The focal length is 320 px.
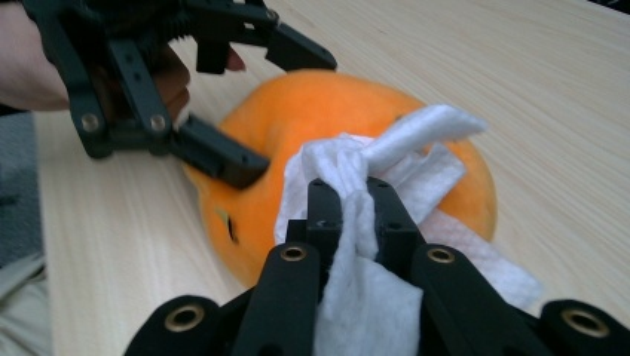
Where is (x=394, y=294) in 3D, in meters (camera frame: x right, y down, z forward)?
(0.016, 0.024, 0.065)

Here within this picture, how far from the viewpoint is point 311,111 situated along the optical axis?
12.4 centimetres

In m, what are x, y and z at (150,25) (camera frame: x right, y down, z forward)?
(-0.078, -0.073, 0.153)

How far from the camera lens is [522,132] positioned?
0.822 feet

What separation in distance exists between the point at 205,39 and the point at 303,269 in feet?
0.51

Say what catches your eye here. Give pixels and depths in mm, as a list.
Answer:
- crumpled white wipe [416, 149]: 112 mm

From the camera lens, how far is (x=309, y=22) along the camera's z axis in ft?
1.23

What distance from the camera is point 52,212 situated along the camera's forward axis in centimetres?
21.5

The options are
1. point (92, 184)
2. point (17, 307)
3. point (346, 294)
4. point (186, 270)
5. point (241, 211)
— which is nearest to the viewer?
point (346, 294)

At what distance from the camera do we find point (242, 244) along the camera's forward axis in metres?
0.12

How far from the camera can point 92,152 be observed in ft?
0.41

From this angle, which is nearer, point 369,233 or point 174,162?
point 369,233

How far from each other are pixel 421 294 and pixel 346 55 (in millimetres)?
303

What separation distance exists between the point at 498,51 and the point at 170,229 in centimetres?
34.5

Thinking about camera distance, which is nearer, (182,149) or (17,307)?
(182,149)

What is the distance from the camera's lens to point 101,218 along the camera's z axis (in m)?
0.21

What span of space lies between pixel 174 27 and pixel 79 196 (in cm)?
14.4

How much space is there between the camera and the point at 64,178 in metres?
0.23
